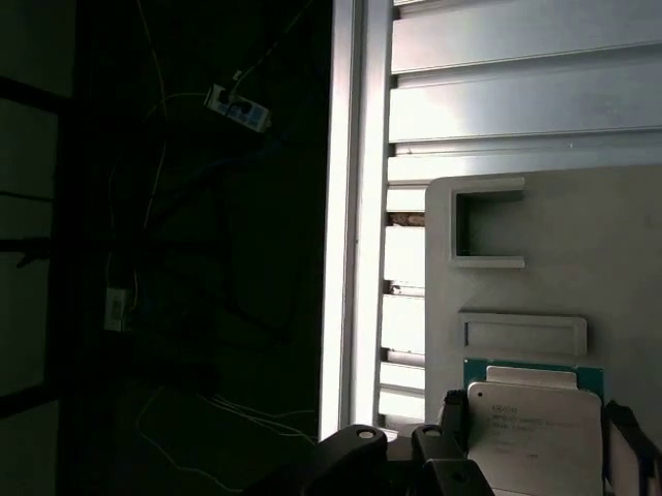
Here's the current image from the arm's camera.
1. What's the distance to the cpu at (532, 435) from the camera position? [centimeters]
roughly 15.2cm
2. Depth to pixel (50, 453), please. [centimeters]
roughly 132.6cm
3. Give the depth of pixel (441, 127) relative to the camera. [centimeters]
roughly 21.7cm
4. How far away from the viewer does pixel (39, 226) sit? [centimeters]
roughly 126.6cm
5. Please tell me the depth of pixel (191, 239) as seen from the camera. [centimeters]
roughly 119.7cm
6. I need to know if pixel (19, 161) is closer than 170cm to the camera. Yes or no?
yes
7. how far away is the cpu at (532, 435) from pixel (39, 226)
[centimeters]
roughly 149.1cm
8. Could you estimate how far pixel (273, 358) is from the camera? [centimeters]
roughly 110.3cm
